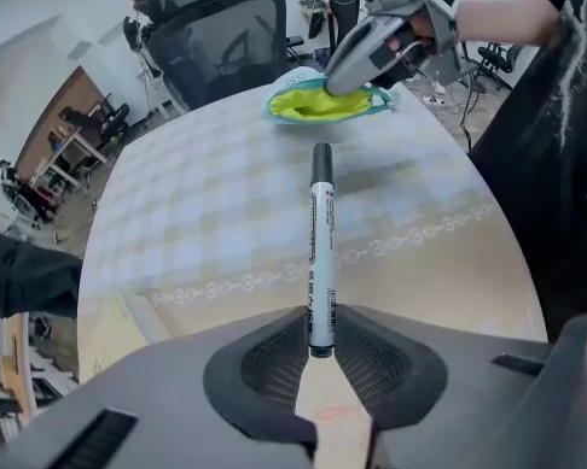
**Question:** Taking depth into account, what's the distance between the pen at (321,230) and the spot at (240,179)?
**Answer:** About 7.7in

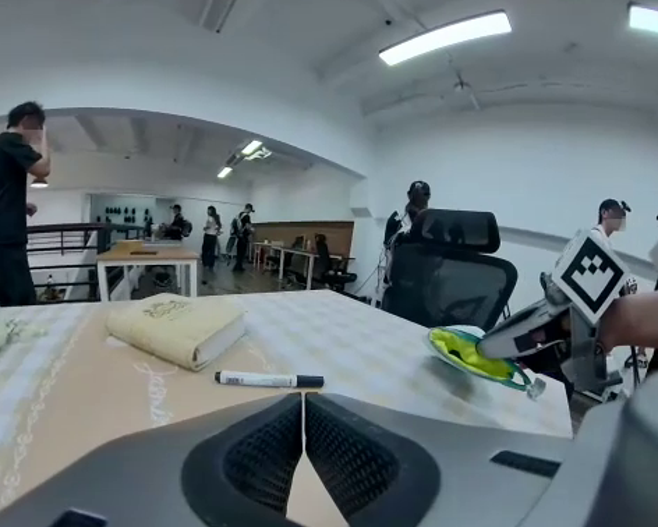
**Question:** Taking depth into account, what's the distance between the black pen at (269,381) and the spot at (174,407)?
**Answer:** About 4.7in

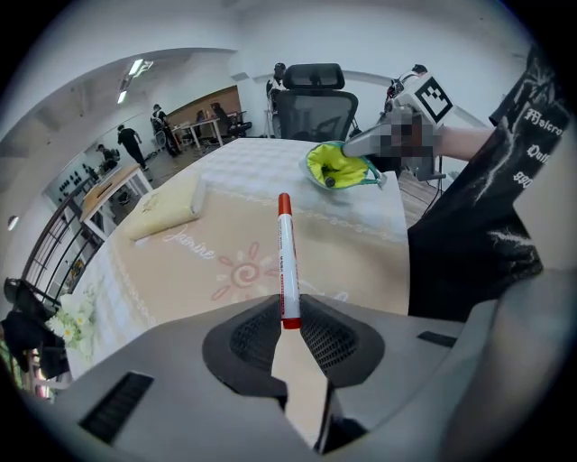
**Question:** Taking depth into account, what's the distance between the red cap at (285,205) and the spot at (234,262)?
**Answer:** About 5.3in

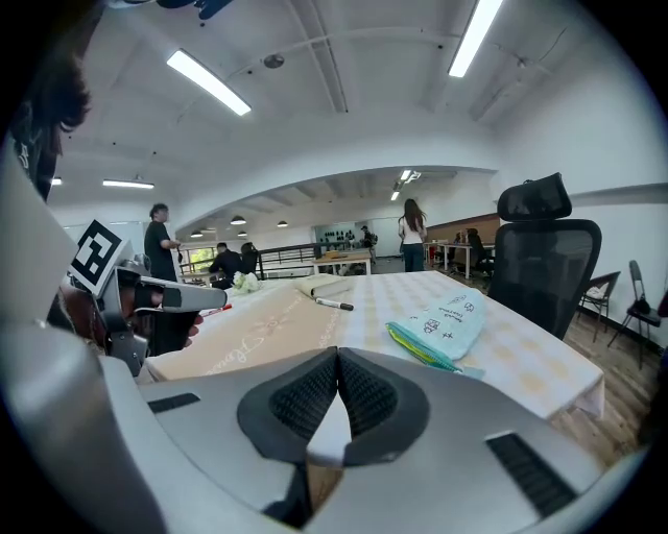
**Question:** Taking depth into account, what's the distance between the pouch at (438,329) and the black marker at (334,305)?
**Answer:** About 11.9in

